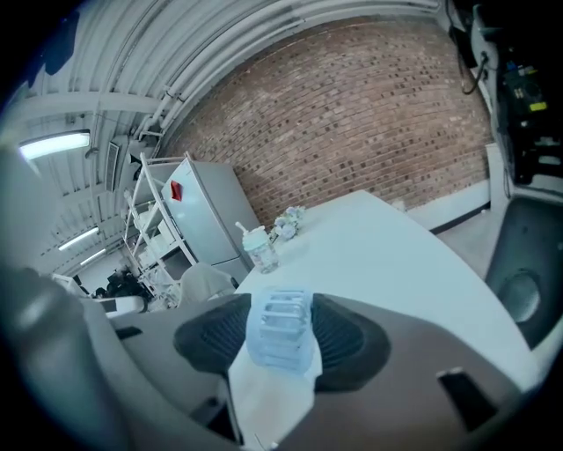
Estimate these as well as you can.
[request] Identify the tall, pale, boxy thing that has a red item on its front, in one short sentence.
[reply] It looks like a refrigerator or a tall cabinet.
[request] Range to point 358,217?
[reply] ~547mm
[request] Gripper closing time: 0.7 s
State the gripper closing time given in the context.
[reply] 0.7 s
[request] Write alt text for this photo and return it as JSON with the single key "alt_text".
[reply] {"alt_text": "Wide-angle wrist-camera view of a gripper holding a translucent pale blue object, with a white table and a brick wall beyond."}
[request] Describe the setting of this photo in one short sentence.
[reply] It is an indoor workspace with a high ceiling, exposed pipes and strip lights.
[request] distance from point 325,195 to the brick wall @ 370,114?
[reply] ~865mm
